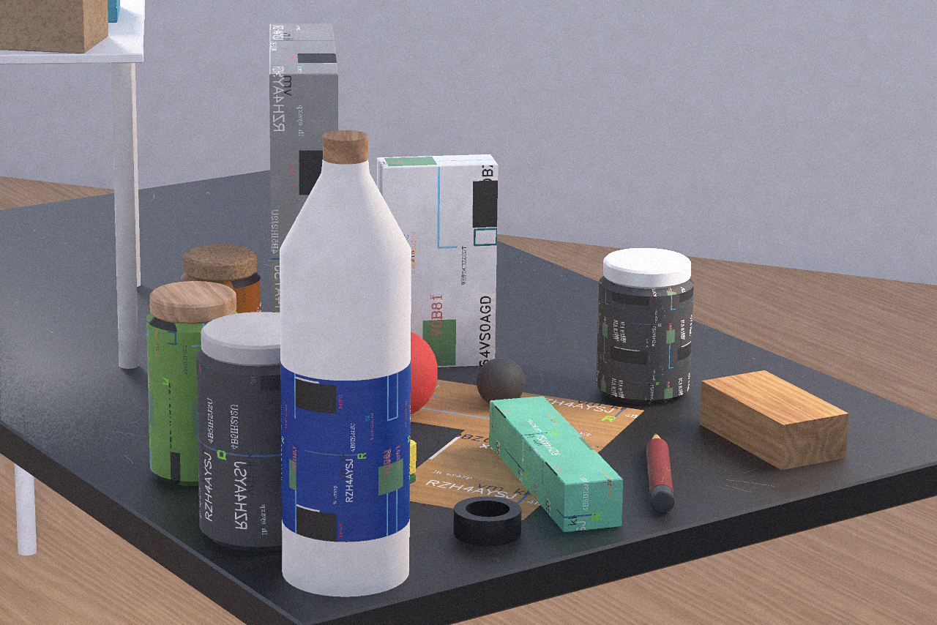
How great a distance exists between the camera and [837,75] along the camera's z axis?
17.654ft

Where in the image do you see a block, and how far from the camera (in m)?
(774, 419), 2.061 m

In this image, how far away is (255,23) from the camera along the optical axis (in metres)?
5.822

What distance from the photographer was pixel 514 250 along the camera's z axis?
263.6 centimetres

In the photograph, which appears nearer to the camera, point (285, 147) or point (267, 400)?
point (267, 400)

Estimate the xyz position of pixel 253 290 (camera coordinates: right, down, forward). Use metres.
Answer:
(-0.169, -0.017, 2.107)

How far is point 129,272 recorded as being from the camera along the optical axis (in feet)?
7.380

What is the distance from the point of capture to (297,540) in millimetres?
1819

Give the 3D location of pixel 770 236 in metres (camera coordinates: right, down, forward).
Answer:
(0.624, -0.156, 5.528)

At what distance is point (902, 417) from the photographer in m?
2.180

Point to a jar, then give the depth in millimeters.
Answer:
[645,326], 2176 millimeters

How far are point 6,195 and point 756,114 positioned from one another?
5.630 feet

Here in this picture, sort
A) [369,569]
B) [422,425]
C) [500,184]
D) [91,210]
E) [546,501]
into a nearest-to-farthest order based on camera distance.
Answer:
[369,569] < [546,501] < [422,425] < [91,210] < [500,184]

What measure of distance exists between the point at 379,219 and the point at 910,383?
3.189 m

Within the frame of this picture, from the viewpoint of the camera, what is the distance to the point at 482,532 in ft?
6.246

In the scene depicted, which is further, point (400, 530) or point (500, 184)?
point (500, 184)

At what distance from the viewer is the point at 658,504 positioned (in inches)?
77.51

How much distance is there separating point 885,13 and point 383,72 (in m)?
1.100

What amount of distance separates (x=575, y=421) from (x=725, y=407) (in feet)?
0.405
